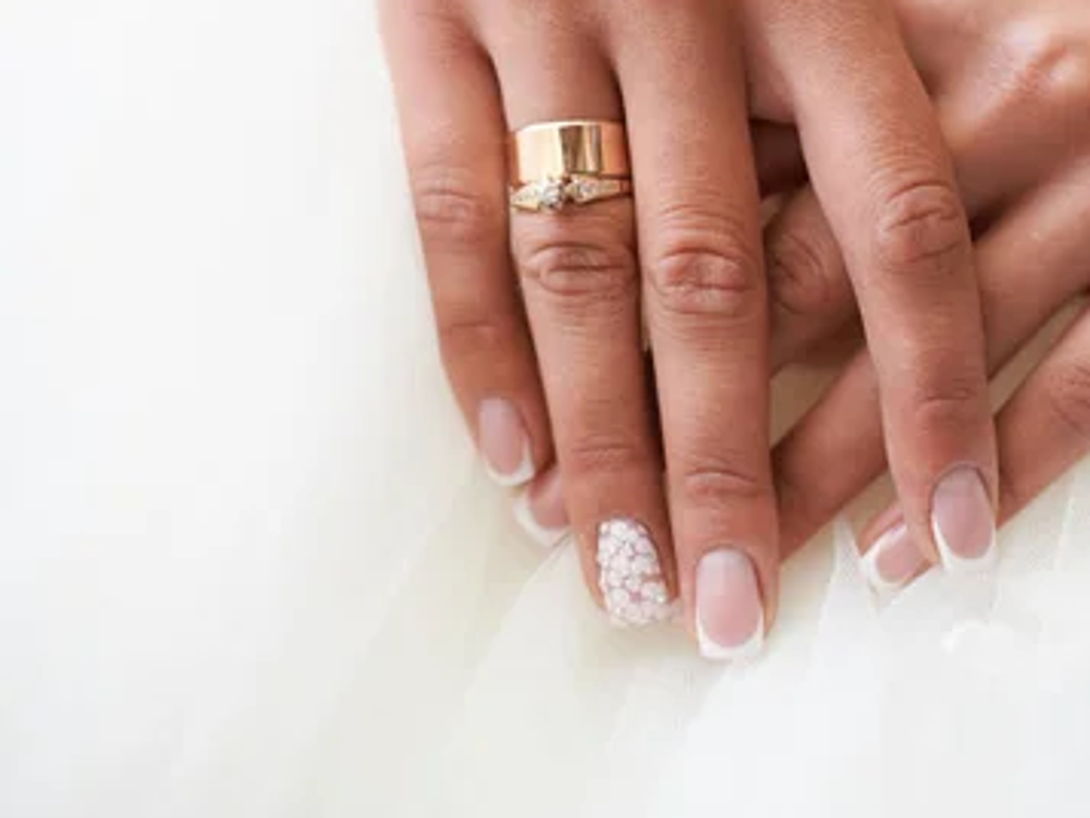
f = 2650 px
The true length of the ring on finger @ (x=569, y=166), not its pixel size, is 2 cm.
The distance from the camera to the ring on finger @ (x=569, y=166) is 45 cm.
